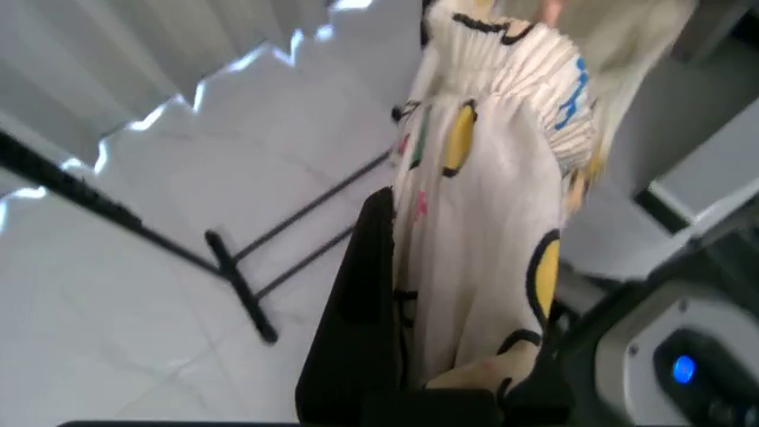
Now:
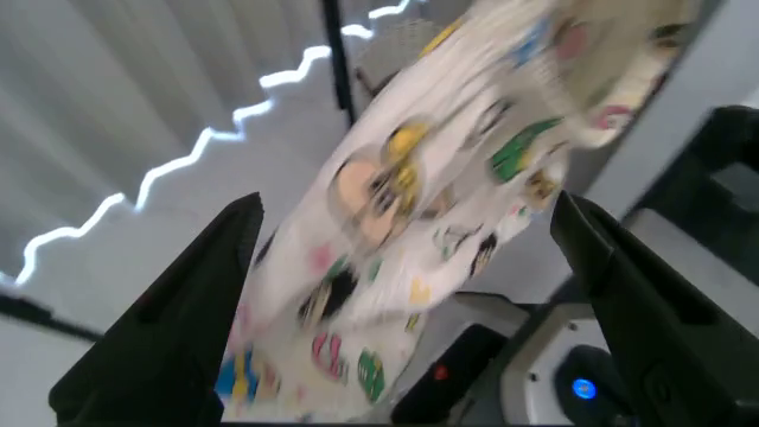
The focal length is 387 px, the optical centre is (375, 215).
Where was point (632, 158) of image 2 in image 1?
[745, 134]
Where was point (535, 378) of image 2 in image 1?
[635, 354]
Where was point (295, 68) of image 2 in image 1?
out of view
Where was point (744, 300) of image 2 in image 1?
out of view
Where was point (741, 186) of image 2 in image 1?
out of view
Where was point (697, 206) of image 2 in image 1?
out of view
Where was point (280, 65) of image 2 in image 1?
out of view
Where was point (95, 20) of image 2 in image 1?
out of view
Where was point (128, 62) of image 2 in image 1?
out of view
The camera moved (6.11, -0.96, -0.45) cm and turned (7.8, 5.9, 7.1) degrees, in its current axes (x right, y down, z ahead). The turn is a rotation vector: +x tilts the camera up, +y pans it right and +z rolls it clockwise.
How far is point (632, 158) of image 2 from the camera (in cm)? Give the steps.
Match in image 1: (745, 134)
Lens distortion: small
Without the rotation = (745, 134) rotated by (-7.8, -5.9, -7.1) degrees = (660, 154)
Shift in x = 660 − 632 = 28 px
Pixels from centre = 660 − 375 = 285 px
Depth = (focal length × move right − pixels from centre × move ahead) / shift = (387 × 6.11 − 285 × (-0.45)) / 28 = (2364.57 − (-128.25)) / 28 = 2492.82 / 28 = 89.0 cm
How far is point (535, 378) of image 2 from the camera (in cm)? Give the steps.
Match in image 1: (635, 354)
Lens distortion: small
Without the rotation = (635, 354) rotated by (-7.8, -5.9, -7.1) degrees = (610, 374)
Shift in x = 610 − 535 = 75 px
Pixels from centre = 610 − 375 = 235 px
Depth = (focal length × move right − pixels from centre × move ahead) / shift = (387 × 6.11 − 235 × (-0.45)) / 75 = (2364.57 − (-105.75)) / 75 = 2470.32 / 75 = 32.9 cm
